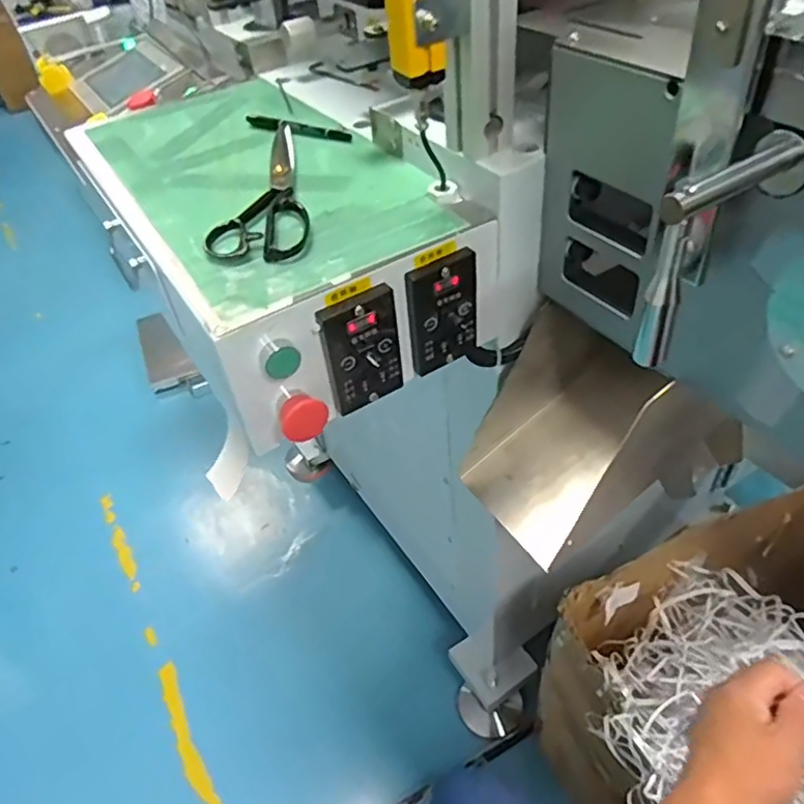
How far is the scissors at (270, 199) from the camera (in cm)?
58.6
